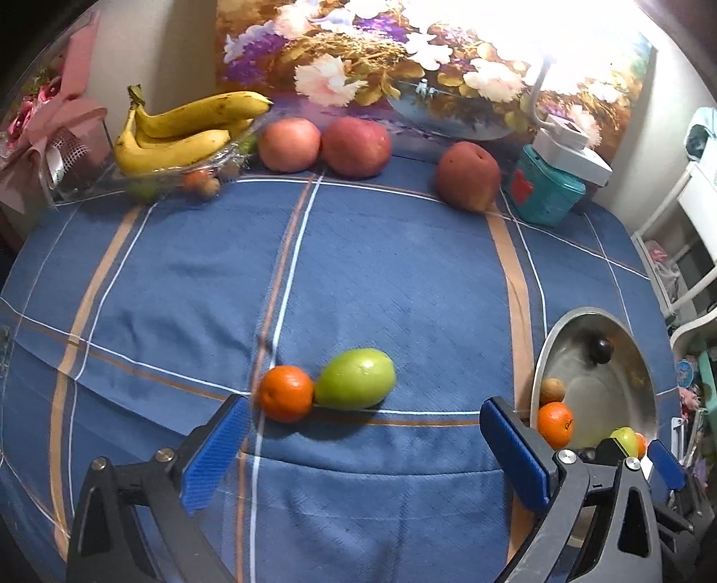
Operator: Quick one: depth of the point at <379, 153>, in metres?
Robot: Somewhere near 0.257 metres.
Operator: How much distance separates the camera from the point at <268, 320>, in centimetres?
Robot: The depth is 19.9 centimetres.
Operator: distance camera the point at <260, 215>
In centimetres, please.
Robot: Around 24.4 centimetres.
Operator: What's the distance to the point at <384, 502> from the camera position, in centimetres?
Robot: Estimated at 15.2 centimetres.
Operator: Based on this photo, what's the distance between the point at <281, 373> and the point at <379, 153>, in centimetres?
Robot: I get 23.9 centimetres.
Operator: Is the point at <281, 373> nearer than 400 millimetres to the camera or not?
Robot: yep
